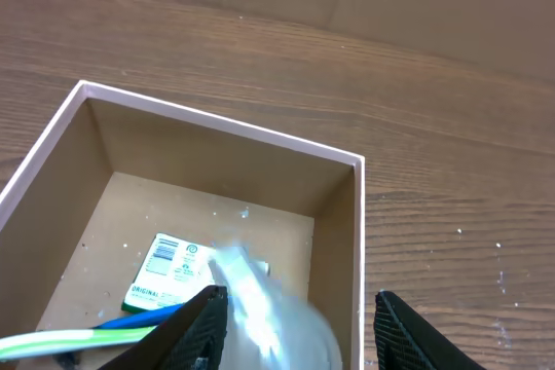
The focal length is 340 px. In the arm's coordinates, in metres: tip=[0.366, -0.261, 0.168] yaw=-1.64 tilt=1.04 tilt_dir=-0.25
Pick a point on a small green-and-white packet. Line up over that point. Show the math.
Small green-and-white packet: pixel (170, 269)
Going straight down, the gripper lands at: (224, 356)
Offset right in the image ≈ -0.046 m
Offset up in the image ≈ 0.049 m
Image right, in the arm's axes = (cos(yaw), sin(yaw)) = (cos(-1.64), sin(-1.64)) = (-0.069, -0.998)
Image up, in the arm's axes = (-sin(yaw), cos(yaw)) = (0.998, -0.069)
Move = offset right × image right + offset up × image up = -0.046 × (-0.069, -0.998) + 0.049 × (0.998, -0.069) = (0.052, 0.043) m
Target = tip + move = (0.366, -0.261) + (0.052, 0.043) = (0.418, -0.218) m
Distance to move = √(0.052² + 0.043²) = 0.067 m
Lined up to begin with (within 0.02 m)? 0.067 ≥ 0.02, so no
